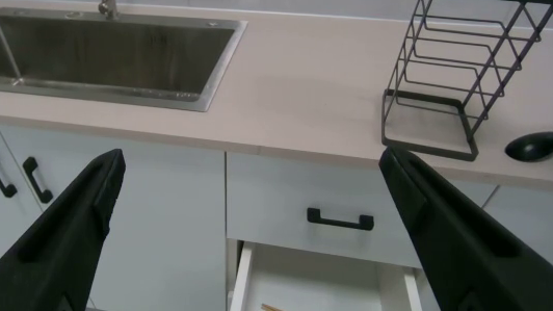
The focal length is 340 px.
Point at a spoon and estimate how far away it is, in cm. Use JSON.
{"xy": [535, 145], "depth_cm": 43.6}
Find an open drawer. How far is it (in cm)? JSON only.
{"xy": [320, 302], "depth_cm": 72.5}
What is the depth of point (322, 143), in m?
0.465
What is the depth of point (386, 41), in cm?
75.2
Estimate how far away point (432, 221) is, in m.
0.099
